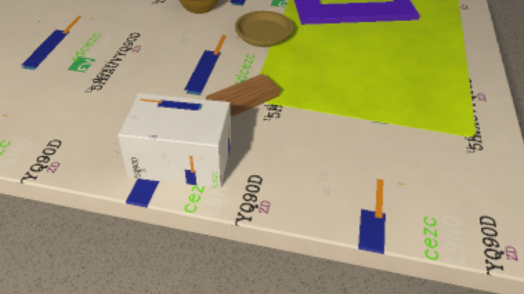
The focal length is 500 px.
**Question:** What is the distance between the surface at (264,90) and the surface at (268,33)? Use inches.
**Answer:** 5.3 in

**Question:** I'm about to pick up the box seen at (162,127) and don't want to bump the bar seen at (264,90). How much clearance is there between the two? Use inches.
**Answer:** 1.3 in

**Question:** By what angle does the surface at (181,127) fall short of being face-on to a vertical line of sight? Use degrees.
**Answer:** 0°

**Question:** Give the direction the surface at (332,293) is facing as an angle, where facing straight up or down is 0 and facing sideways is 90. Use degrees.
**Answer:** 0°

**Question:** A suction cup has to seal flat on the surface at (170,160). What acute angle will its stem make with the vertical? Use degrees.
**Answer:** 90°

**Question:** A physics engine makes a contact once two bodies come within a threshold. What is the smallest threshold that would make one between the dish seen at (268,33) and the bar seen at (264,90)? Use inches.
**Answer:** 2.6 in

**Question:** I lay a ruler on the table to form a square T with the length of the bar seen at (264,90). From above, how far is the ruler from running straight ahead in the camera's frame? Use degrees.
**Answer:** 35°

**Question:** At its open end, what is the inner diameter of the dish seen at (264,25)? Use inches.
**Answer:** 2.8 in

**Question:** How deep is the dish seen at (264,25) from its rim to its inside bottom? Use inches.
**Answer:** 0.4 in

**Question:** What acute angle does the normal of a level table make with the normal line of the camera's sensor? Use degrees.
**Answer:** 45°

